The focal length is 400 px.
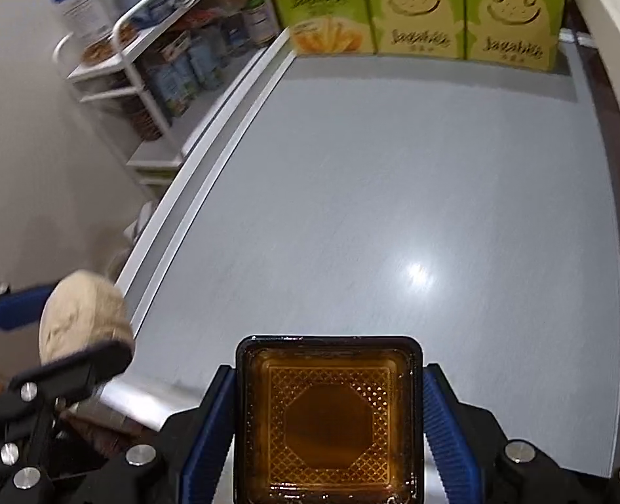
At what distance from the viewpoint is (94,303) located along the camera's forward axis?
0.15 metres

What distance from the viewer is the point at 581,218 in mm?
257

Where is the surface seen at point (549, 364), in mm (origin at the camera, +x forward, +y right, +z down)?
(210, 147, 68)

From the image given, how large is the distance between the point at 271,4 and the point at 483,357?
38.85 inches

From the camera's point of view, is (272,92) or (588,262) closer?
(588,262)

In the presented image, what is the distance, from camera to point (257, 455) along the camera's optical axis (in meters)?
0.10

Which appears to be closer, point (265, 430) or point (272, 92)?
point (265, 430)

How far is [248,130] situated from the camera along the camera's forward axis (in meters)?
0.40

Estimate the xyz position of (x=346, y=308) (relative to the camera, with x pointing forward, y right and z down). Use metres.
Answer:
(0.266, 0.024, 0.037)

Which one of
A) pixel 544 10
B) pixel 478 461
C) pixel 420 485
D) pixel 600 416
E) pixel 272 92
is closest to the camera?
pixel 478 461

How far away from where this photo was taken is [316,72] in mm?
437

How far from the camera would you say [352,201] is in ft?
1.04

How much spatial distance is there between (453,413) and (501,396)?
0.15m

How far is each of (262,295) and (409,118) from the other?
21.2 centimetres

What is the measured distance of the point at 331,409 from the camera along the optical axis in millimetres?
110

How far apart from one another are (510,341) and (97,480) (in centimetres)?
23.3

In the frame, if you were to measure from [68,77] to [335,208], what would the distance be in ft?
2.10

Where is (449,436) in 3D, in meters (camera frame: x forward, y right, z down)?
(0.083, 0.032, 0.043)

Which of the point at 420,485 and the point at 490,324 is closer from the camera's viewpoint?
the point at 420,485

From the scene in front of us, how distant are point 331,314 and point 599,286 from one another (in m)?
0.19

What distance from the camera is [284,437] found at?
10.7 centimetres

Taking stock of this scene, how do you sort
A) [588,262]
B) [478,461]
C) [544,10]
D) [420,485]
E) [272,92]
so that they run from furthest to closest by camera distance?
1. [272,92]
2. [544,10]
3. [588,262]
4. [420,485]
5. [478,461]

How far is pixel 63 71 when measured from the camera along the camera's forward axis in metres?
0.61
